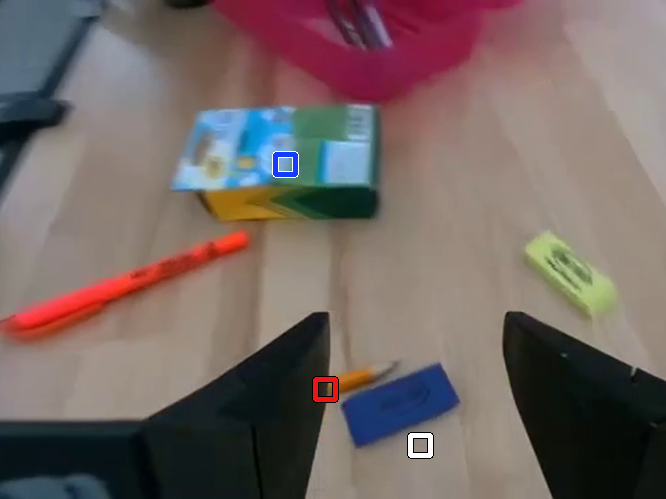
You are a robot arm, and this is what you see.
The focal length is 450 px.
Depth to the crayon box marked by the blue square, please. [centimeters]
26 cm.
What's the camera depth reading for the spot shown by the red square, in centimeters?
10 cm.
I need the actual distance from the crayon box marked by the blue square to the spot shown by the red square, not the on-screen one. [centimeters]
18 cm.
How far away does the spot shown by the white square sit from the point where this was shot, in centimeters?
19 cm.
